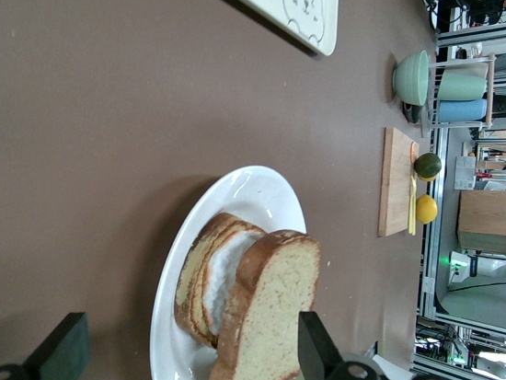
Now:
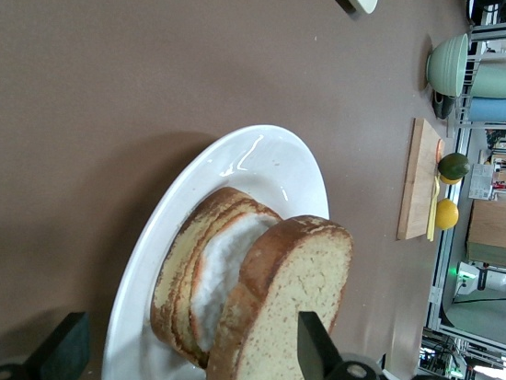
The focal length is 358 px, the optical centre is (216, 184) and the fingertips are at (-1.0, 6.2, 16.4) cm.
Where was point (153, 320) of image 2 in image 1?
[177, 314]
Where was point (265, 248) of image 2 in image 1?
[252, 257]
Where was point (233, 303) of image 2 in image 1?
[232, 296]
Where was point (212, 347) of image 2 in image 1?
[220, 330]
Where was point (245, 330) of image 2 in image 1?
[242, 315]
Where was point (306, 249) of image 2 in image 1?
[282, 255]
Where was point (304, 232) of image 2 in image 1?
[278, 243]
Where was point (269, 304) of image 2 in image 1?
[257, 295]
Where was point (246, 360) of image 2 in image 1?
[244, 336]
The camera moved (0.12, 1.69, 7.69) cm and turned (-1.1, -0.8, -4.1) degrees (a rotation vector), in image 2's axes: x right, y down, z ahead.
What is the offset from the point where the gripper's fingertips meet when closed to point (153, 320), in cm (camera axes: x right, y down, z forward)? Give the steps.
Match in image 1: (177, 314)
Lens distortion: small
Corrected for the turn = (177, 314) rotated by (1.1, 0.8, 4.1) degrees = (173, 303)
Disparity in x = 173 - 153 = 20 px
Pixels from centre = 173 - 216 = -43 px
Depth = (focal length · move right - pixels from centre · move ahead) / disparity = (358 · 0.12 - (-43) · 7.69) / 20 = (42.96 - (-330.67)) / 20 = 373.63 / 20 = 18.7 cm
Right of the camera = (x - centre x) · depth / focal length = (153 - 216) · 18.7 / 358 = -3.3 cm
Down from the camera = (y - centre y) · depth / focal length = (320 - 184) · 18.7 / 358 = 7.1 cm
Offset = (right, down, depth) - fingertips = (-3.3, 7.1, 18.7) - (-1.0, 6.2, 16.4) = (-2.3, 0.9, 2.3) cm
Is that point where the fingertips would close? no
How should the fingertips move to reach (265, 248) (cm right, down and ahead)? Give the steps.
Match in image 1: (252, 257)
Lens distortion: small
Corrected for the turn = (252, 257) rotated by (1.1, 0.8, 4.1) degrees = (252, 253)
Disparity in x = 252 - 265 = -13 px
Pixels from centre = 252 - 216 = 36 px
Depth = (focal length · move right - pixels from centre · move ahead) / disparity = (358 · 0.12 - 36 · 7.69) / (-13) = (42.96 - 276.84) / (-13) = -233.88 / (-13) = 18.0 cm
Right of the camera = (x - centre x) · depth / focal length = (265 - 216) · 18.0 / 358 = 2.5 cm
Down from the camera = (y - centre y) · depth / focal length = (248 - 184) · 18.0 / 358 = 3.2 cm
Offset = (right, down, depth) - fingertips = (2.5, 3.2, 18.0) - (-1.0, 6.2, 16.4) = (3.5, -3.0, 1.6) cm
Is that point where the fingertips would close? no
